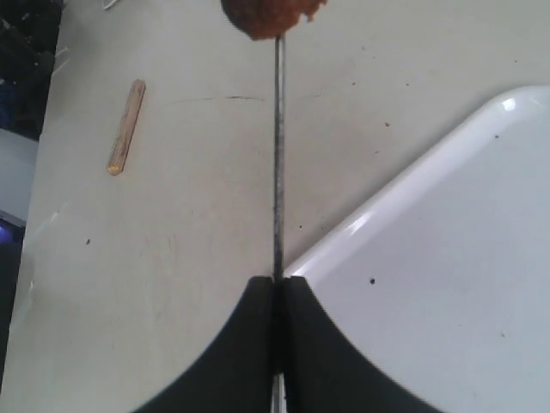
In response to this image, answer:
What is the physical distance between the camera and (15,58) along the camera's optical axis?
0.925m

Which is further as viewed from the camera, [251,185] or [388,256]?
[251,185]

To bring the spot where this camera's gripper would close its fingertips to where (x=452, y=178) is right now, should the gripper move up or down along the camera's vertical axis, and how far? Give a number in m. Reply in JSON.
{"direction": "up", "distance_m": 0.040}

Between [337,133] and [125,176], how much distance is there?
268 mm

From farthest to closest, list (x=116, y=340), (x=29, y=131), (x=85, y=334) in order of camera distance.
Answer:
(x=29, y=131)
(x=85, y=334)
(x=116, y=340)

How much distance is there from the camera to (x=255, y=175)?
36.3cm

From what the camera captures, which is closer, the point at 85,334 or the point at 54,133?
the point at 85,334

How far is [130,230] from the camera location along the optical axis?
422 millimetres

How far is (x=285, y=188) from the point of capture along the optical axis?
334 mm

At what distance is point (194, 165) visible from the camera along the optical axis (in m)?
0.422

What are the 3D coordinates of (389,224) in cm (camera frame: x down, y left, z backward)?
(2.2, -7.2, -26.4)

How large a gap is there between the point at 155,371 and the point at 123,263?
0.407 feet

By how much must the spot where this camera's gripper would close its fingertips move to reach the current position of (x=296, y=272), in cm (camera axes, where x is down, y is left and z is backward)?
(2.0, -1.3, -15.2)

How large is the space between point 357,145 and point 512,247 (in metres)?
0.131

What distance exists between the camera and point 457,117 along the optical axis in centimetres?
28.4

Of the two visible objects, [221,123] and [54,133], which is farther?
[54,133]

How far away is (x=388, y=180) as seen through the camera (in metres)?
0.286

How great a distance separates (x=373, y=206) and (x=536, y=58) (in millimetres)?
143

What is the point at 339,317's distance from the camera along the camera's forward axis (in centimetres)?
24.8

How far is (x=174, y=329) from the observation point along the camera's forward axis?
0.317 meters

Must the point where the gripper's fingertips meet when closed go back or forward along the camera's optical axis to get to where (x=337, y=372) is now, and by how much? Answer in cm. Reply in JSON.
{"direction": "back", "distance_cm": 4.8}

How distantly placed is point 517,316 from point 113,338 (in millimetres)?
293

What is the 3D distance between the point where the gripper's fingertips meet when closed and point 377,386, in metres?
0.055

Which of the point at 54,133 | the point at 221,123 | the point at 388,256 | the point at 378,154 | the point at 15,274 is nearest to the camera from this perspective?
the point at 388,256

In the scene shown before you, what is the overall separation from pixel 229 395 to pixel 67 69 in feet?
3.079

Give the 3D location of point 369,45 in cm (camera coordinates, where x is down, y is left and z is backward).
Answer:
(-12.7, -8.4, -37.6)

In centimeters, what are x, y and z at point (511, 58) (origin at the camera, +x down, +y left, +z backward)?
(-8.8, -15.9, -28.6)
